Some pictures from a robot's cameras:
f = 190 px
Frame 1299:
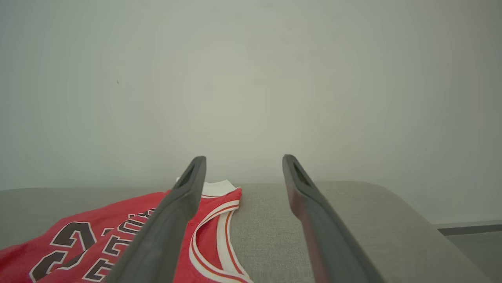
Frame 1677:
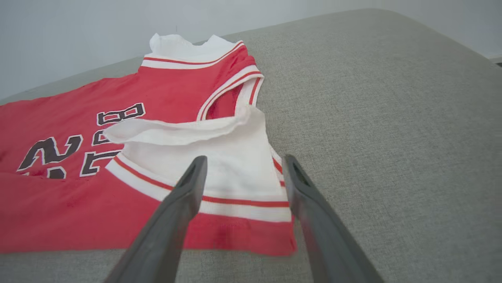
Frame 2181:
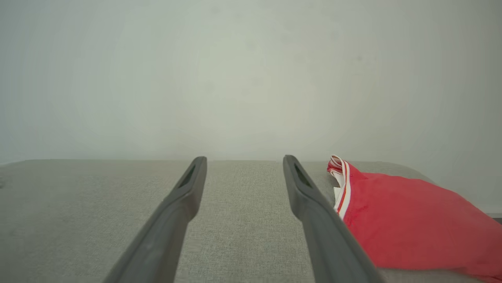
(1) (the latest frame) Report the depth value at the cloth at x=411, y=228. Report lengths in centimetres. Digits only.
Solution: 21.4
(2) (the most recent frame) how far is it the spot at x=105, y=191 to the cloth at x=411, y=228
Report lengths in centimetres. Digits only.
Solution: 45.5
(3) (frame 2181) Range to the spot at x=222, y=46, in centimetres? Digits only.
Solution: 46.4
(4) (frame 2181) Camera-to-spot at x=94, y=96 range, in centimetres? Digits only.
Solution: 54.9
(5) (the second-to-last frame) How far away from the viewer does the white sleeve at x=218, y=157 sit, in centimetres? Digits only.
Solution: 15.7
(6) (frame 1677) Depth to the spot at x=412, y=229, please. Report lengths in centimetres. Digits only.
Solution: 11.9
